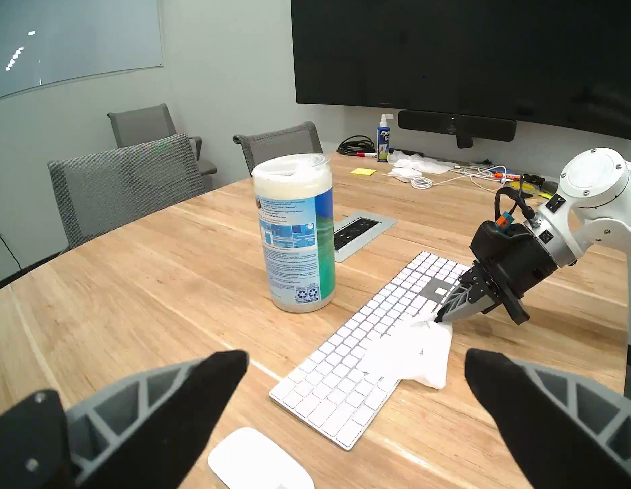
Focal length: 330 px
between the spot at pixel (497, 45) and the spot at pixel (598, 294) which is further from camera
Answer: the spot at pixel (497, 45)
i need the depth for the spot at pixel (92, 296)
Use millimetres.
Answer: 584 millimetres
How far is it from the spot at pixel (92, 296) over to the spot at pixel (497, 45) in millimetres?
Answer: 1356 millimetres
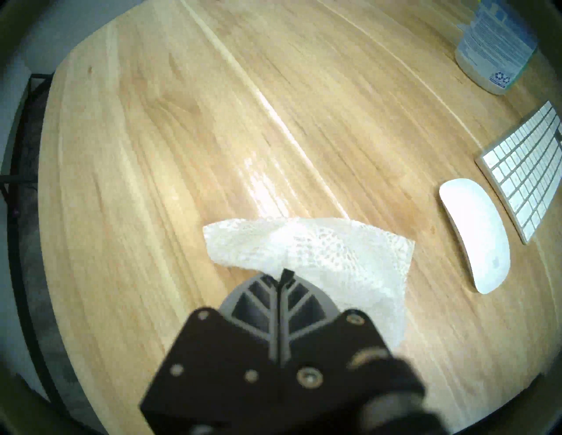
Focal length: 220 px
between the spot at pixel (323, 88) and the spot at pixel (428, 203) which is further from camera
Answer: the spot at pixel (323, 88)
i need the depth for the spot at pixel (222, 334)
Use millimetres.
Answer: 69 millimetres
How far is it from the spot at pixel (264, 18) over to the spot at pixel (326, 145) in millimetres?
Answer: 253 millimetres
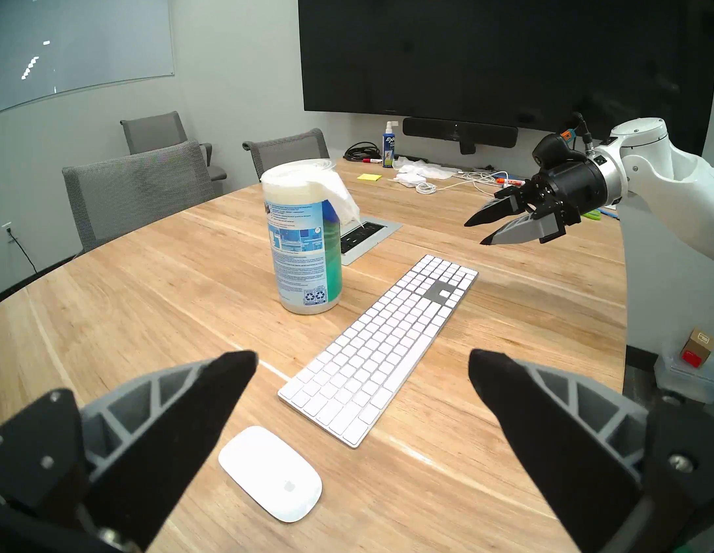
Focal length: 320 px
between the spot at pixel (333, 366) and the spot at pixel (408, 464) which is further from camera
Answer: the spot at pixel (333, 366)
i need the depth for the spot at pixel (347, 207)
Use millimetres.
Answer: 410 millimetres
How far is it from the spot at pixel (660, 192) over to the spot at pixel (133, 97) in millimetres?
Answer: 2825 millimetres
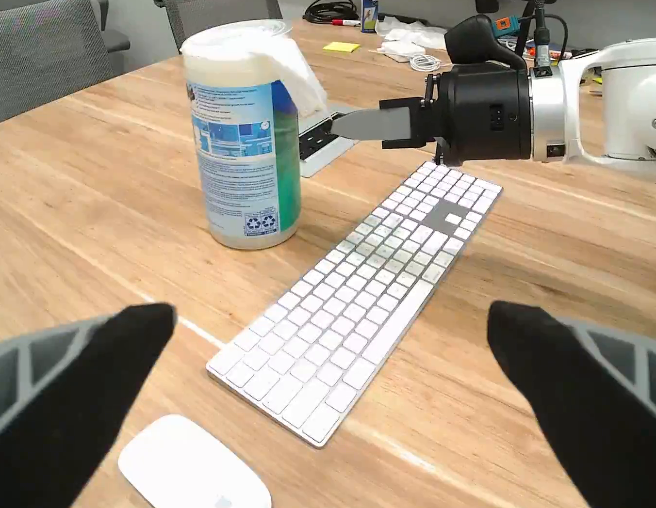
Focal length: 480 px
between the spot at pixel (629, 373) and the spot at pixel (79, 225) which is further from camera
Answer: the spot at pixel (79, 225)
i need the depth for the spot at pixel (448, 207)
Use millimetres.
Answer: 561 millimetres
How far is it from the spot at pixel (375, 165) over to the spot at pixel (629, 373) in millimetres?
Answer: 603 millimetres
